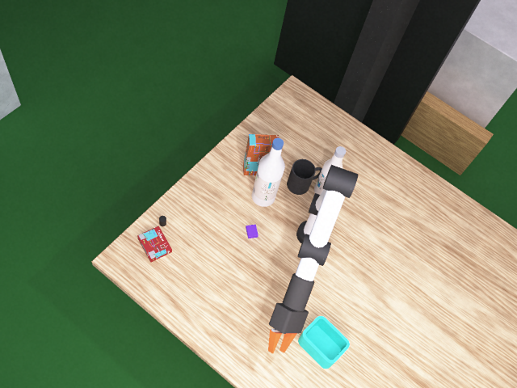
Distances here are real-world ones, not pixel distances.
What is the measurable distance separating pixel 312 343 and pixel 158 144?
163.3 cm

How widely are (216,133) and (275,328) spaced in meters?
1.760

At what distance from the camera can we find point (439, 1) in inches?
91.09

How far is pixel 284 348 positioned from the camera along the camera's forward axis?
1382mm

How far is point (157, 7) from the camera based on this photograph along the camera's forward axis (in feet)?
10.994

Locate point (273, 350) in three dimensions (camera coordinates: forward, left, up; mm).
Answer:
(1345, -35, -369)

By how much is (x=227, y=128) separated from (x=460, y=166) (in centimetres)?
123.3

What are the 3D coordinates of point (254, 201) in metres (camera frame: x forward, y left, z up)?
(1.803, 0.014, -0.024)

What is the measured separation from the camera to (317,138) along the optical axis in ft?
6.424

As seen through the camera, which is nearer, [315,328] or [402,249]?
[315,328]

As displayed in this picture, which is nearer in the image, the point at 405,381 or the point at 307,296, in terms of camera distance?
the point at 307,296

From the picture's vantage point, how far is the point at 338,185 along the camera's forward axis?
1259 mm

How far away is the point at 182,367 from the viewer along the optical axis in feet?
7.737

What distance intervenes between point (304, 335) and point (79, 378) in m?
1.179

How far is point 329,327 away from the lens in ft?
5.171

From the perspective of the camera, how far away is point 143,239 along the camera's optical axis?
1.664 m

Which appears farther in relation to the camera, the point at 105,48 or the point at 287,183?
the point at 105,48
